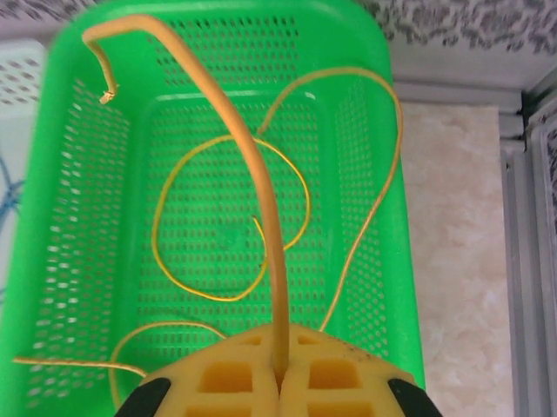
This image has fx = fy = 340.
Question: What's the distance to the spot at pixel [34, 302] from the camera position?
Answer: 22.5 centimeters, roughly.

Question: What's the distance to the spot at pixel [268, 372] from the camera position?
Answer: 6.6 centimeters, roughly.

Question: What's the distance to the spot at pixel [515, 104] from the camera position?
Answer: 37.1 centimeters, roughly.

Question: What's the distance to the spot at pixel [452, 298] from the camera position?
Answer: 30.7 centimeters, roughly.

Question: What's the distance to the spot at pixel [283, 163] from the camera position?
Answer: 33.4 centimeters, roughly.

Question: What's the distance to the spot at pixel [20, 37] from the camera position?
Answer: 37.8 centimeters, roughly.

